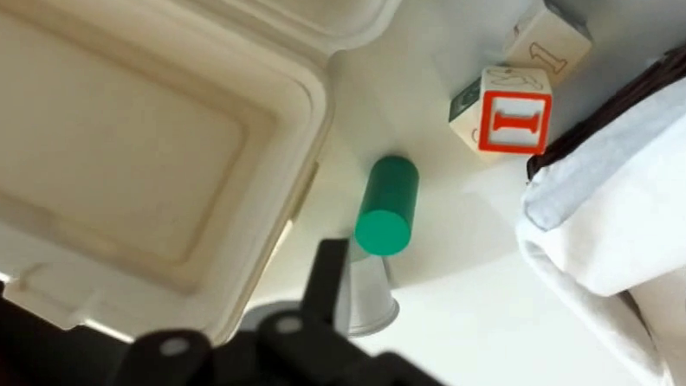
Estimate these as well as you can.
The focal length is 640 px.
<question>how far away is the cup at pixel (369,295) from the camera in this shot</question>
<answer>14.6 inches.</answer>
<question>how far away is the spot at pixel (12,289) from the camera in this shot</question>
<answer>10.5 inches.</answer>
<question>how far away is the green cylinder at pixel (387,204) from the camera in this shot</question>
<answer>12.4 inches.</answer>
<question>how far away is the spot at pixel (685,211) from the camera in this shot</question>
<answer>9.2 inches.</answer>
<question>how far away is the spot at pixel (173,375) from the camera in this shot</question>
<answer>4.0 inches.</answer>
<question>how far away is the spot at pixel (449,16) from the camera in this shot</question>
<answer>12.4 inches.</answer>
